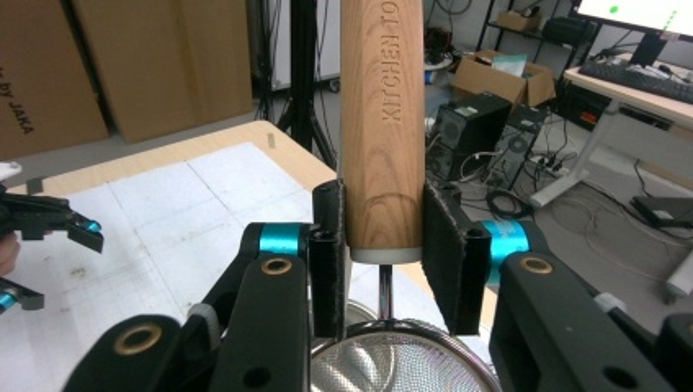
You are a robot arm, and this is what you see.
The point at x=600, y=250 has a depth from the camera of 146cm.
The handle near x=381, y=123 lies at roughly 9cm from the camera.
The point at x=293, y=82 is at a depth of 150cm.
